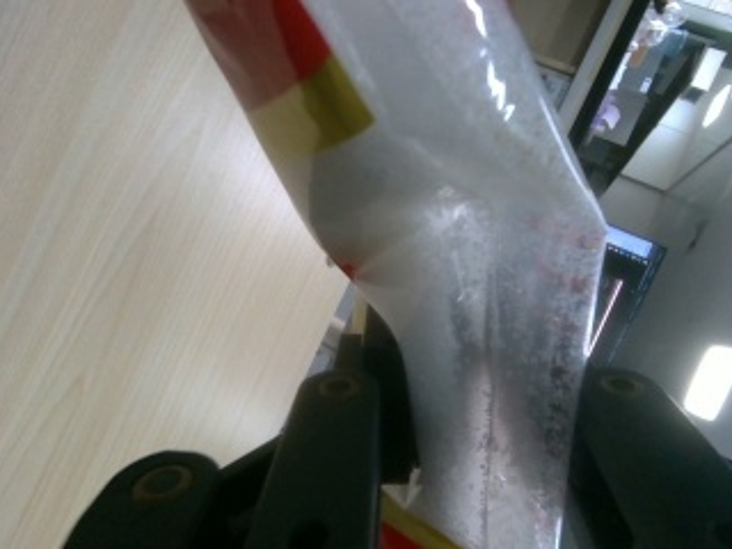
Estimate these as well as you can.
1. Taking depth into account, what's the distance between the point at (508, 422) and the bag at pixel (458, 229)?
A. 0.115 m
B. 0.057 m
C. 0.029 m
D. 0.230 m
C.
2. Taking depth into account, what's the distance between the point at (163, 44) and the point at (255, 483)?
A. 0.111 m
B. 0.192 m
B.
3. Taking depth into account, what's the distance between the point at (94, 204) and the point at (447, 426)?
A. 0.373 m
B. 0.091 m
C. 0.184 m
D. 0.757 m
C.
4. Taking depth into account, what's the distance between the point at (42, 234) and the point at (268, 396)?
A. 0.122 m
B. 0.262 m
B.
